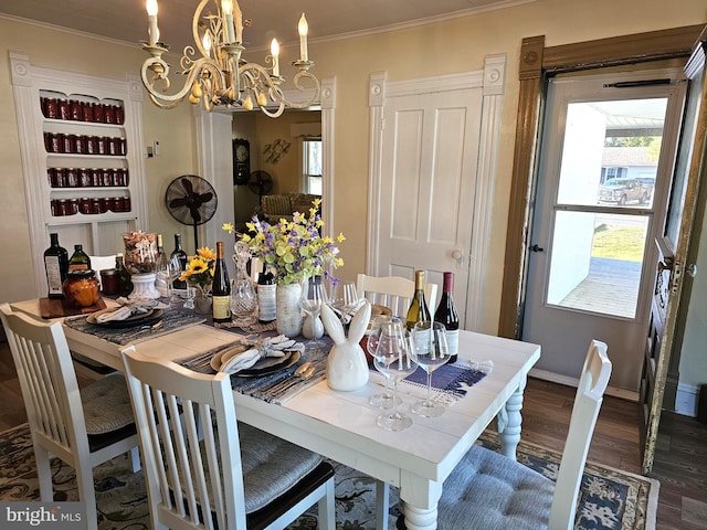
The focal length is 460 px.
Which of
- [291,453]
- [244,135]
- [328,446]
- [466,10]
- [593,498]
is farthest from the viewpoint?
[244,135]

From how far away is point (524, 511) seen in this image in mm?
1338

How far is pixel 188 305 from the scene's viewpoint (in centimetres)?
227

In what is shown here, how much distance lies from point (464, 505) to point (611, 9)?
280 centimetres

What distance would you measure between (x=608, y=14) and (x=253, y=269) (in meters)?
2.54

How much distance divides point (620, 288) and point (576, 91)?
1.31 metres

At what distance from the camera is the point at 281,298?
180 centimetres

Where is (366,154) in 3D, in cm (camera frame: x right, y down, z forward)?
(10, -90, 375)

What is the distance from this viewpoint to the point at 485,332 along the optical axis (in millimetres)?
3330

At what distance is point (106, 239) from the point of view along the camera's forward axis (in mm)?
4285

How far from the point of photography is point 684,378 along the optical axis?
9.42 feet

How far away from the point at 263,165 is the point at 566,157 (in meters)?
6.81

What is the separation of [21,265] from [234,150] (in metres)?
5.13

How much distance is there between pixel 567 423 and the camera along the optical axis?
2.72 meters

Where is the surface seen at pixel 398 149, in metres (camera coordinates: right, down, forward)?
(0.35, -0.89, 3.58)

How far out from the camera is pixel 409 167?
3.54 meters

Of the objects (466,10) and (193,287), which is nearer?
(193,287)

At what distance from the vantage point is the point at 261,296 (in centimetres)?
193

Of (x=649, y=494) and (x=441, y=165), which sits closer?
(x=649, y=494)

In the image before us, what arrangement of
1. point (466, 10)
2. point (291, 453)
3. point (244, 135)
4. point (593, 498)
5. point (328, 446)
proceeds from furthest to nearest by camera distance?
point (244, 135) → point (466, 10) → point (593, 498) → point (291, 453) → point (328, 446)

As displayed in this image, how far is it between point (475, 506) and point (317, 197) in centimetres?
729

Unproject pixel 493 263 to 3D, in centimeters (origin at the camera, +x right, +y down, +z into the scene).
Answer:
(98, -1, 327)

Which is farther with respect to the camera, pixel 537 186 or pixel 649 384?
pixel 537 186
